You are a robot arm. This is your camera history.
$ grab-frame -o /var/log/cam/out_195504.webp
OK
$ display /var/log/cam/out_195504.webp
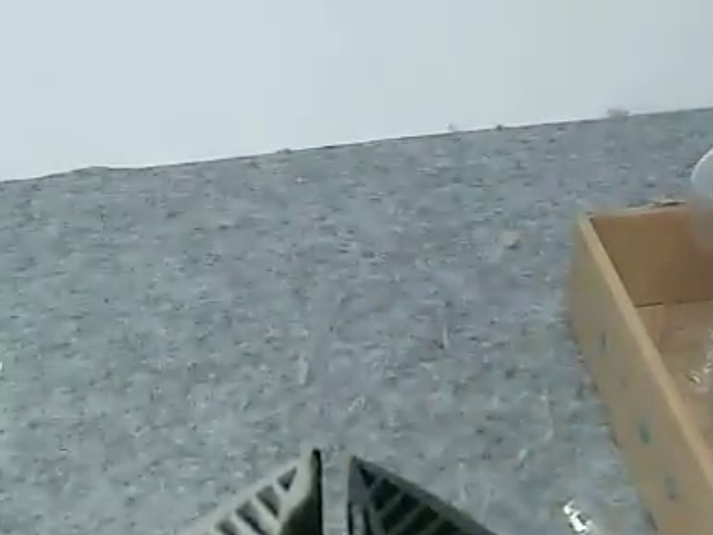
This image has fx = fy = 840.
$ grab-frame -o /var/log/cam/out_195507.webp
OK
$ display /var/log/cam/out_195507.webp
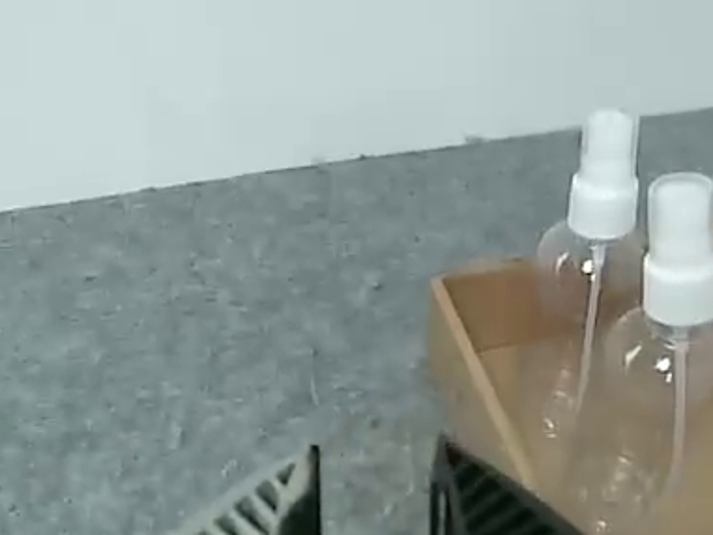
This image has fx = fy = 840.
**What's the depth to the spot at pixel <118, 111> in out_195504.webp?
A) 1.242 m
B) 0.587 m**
B

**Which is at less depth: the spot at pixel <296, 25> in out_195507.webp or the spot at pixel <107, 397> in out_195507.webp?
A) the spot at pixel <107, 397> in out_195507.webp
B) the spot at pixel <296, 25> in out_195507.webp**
A

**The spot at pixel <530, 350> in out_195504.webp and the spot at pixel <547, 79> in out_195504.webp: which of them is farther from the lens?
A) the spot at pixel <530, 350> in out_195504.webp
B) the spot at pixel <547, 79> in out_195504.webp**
B

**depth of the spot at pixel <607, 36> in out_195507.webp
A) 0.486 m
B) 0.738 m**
A

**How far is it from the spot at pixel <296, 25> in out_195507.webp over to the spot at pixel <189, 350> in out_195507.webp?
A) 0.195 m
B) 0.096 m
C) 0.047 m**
A

